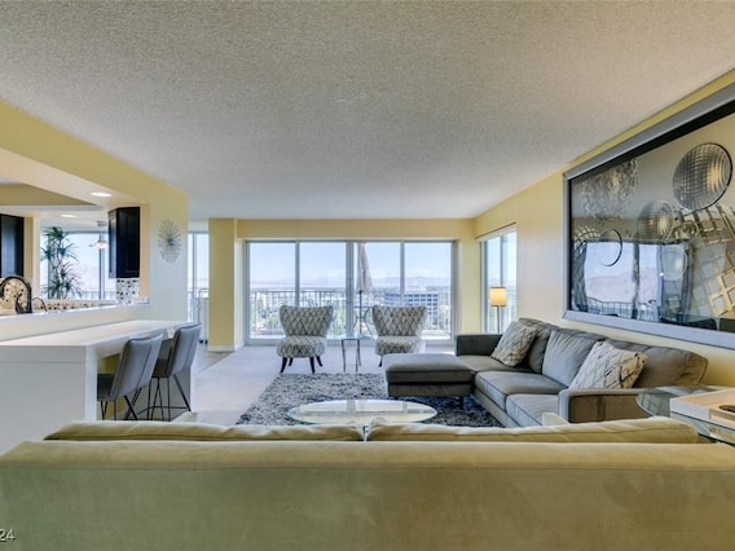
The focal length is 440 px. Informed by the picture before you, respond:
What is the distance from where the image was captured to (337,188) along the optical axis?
510 centimetres

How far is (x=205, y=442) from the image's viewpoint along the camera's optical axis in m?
1.20

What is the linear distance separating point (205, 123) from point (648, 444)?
117 inches

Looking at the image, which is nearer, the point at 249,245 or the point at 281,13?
the point at 281,13

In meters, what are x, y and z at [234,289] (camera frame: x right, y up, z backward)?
(-2.35, -0.24, -7.62)

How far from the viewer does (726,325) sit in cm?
237

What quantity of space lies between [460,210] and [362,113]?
4.35 meters

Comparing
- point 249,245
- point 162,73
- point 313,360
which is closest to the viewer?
point 162,73

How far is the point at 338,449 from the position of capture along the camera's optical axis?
3.79 feet

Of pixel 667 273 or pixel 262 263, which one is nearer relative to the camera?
pixel 667 273

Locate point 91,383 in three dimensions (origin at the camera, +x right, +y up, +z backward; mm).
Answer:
(-1653, -646, -2557)

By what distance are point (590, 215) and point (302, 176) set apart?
274 cm

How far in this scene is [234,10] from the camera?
1712 millimetres

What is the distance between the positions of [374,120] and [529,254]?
3.02 metres

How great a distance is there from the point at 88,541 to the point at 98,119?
269 centimetres

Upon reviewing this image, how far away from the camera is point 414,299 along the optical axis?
8192 mm

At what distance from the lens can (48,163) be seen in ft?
9.82

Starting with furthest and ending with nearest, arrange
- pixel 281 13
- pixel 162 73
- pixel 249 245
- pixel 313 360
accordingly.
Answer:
1. pixel 249 245
2. pixel 313 360
3. pixel 162 73
4. pixel 281 13

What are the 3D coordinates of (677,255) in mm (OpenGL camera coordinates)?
(1912, 124, -2743)

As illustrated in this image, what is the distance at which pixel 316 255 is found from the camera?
26.9 ft

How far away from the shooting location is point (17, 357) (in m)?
2.51

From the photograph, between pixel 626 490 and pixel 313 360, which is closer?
pixel 626 490

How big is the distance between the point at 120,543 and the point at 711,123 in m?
3.25
